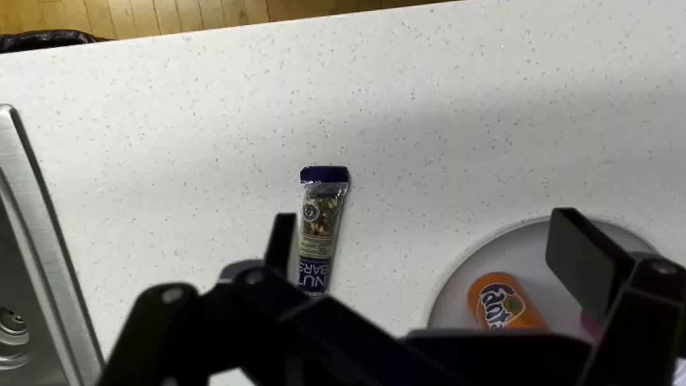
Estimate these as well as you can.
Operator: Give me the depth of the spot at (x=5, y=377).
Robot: About 64.5 cm
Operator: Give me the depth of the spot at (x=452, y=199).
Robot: About 45.5 cm
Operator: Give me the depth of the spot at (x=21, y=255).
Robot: About 47.1 cm
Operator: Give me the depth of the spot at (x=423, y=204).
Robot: About 45.6 cm
